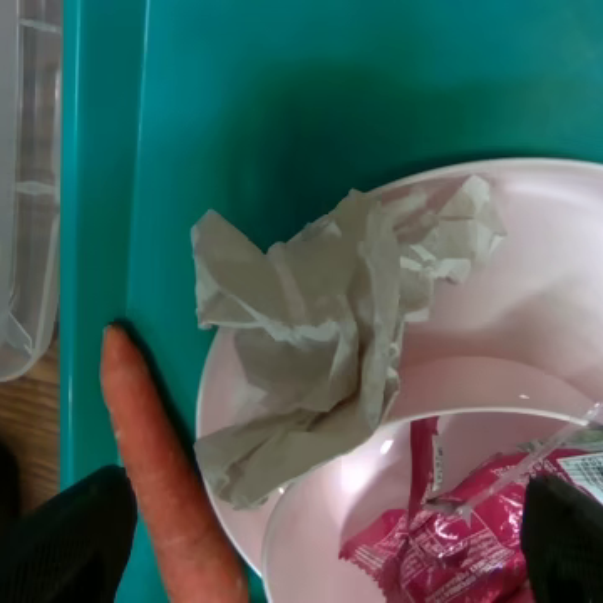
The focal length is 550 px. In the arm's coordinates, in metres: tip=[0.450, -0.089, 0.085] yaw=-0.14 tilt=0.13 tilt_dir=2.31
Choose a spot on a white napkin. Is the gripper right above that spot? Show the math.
White napkin: pixel (315, 300)
Where the gripper would land: (333, 439)
Offset right in the picture ≈ -0.006 m
Offset up in the picture ≈ 0.025 m
Picture right, in the arm's axes = (cos(yaw), sin(yaw)) = (cos(-0.14), sin(-0.14)) = (0.990, -0.140)
Picture up, in the arm's axes = (-sin(yaw), cos(yaw)) = (0.140, 0.990)
Move = offset right × picture right + offset up × picture up = -0.006 × (0.990, -0.140) + 0.025 × (0.140, 0.990) = (-0.002, 0.026) m
New position = tip + move = (0.450, -0.089) + (-0.002, 0.026) = (0.448, -0.063) m
Length of the move = √((-0.002)² + 0.026²) = 0.026 m
Lined up (within 0.02 m)? 0.026 ≥ 0.02, so no
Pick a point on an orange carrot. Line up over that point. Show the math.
Orange carrot: pixel (203, 577)
Where the gripper would land: (333, 439)
Offset right in the picture ≈ -0.051 m
Offset up in the picture ≈ -0.097 m
Picture right, in the arm's axes = (cos(yaw), sin(yaw)) = (cos(-0.14), sin(-0.14)) = (0.990, -0.140)
Picture up, in the arm's axes = (-sin(yaw), cos(yaw)) = (0.140, 0.990)
Move = offset right × picture right + offset up × picture up = -0.051 × (0.990, -0.140) + (-0.097) × (0.140, 0.990) = (-0.064, -0.089) m
New position = tip + move = (0.450, -0.089) + (-0.064, -0.089) = (0.386, -0.178) m
Length of the move = √((-0.064)² + (-0.089)²) = 0.110 m
Already lined up (within 0.02 m)? 0.110 ≥ 0.02, so no
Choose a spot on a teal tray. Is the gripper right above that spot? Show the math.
Teal tray: pixel (252, 106)
Where the gripper would land: (333, 439)
Offset right in the picture ≈ -0.031 m
Offset up in the picture ≈ 0.061 m
Picture right, in the arm's axes = (cos(yaw), sin(yaw)) = (cos(-0.14), sin(-0.14)) = (0.990, -0.140)
Picture up, in the arm's axes = (-sin(yaw), cos(yaw)) = (0.140, 0.990)
Move = offset right × picture right + offset up × picture up = -0.031 × (0.990, -0.140) + 0.061 × (0.140, 0.990) = (-0.022, 0.065) m
New position = tip + move = (0.450, -0.089) + (-0.022, 0.065) = (0.428, -0.024) m
Length of the move = √((-0.022)² + 0.065²) = 0.069 m
Lined up (within 0.02 m)? 0.069 ≥ 0.02, so no
